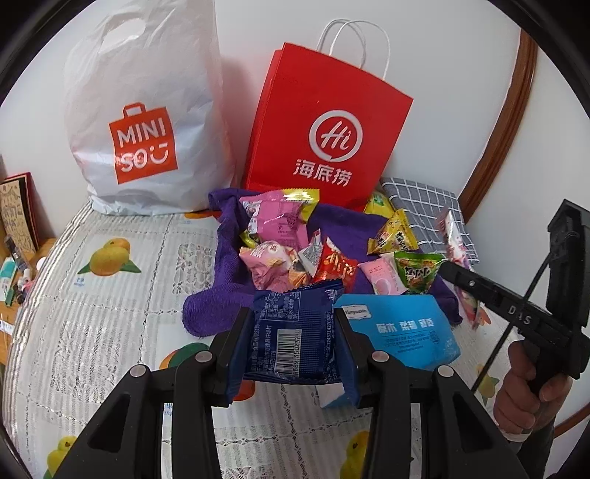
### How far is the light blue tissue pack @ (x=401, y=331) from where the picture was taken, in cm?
About 17.3 centimetres

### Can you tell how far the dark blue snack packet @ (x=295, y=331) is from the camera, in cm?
About 10.6 centimetres

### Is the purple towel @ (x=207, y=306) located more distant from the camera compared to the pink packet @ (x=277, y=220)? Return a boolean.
False

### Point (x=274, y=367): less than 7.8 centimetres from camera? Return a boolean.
False

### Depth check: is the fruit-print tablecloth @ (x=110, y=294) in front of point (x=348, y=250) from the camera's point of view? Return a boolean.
True

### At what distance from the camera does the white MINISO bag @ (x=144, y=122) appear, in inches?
About 7.6 inches

